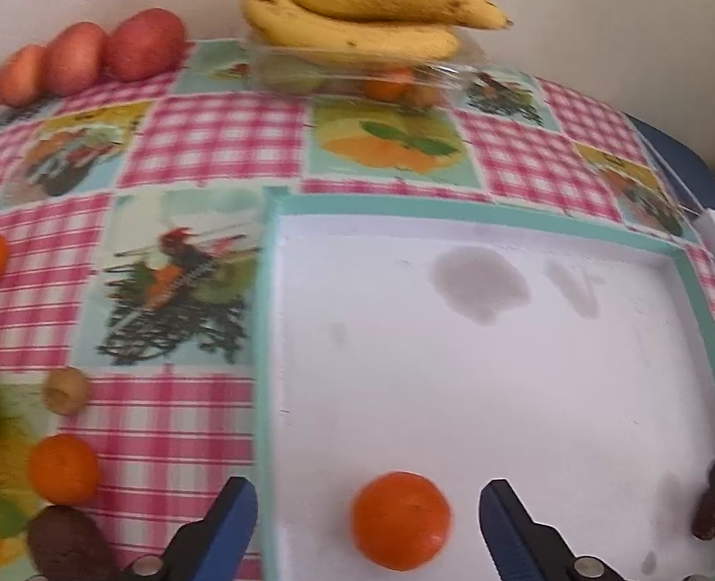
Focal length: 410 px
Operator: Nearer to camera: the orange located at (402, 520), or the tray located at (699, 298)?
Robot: the orange
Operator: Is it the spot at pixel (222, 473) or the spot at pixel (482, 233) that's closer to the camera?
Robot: the spot at pixel (222, 473)
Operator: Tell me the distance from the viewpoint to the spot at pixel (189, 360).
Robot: 18.2 centimetres
